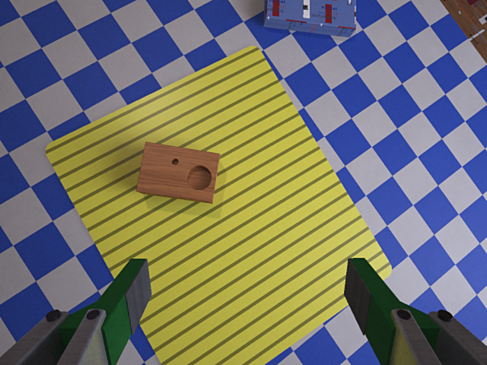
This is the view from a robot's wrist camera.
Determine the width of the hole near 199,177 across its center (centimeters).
2.8 cm
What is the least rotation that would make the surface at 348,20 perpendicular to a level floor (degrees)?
90°
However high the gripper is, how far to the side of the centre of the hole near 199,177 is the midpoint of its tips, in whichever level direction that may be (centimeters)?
8.3 cm
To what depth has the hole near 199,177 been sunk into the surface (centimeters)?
0.8 cm
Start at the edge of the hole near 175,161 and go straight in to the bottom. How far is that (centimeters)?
0.5 cm
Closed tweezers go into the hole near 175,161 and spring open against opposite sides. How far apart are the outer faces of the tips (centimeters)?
0.7 cm
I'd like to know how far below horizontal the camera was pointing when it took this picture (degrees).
80°
